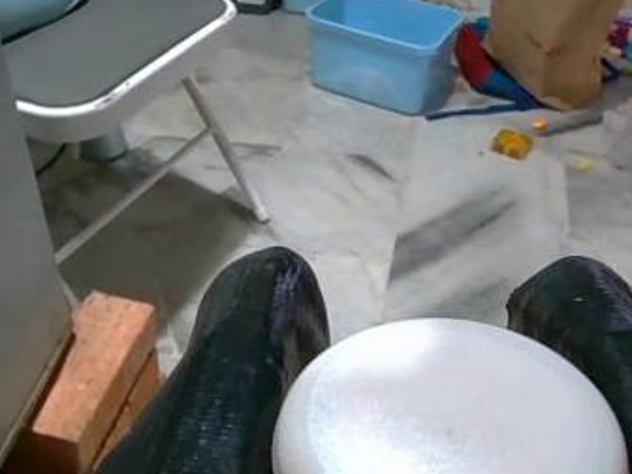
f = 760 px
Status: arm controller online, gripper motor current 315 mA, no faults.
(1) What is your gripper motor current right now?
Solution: My gripper motor current is 315 mA.
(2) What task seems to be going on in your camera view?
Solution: Unclear, no obvious task
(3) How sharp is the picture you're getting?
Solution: It is somewhat soft and grainy, with little fine detail.
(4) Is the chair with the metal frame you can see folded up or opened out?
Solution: Opened out
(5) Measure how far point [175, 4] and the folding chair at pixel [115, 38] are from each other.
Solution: That's roughly 12.3 cm.
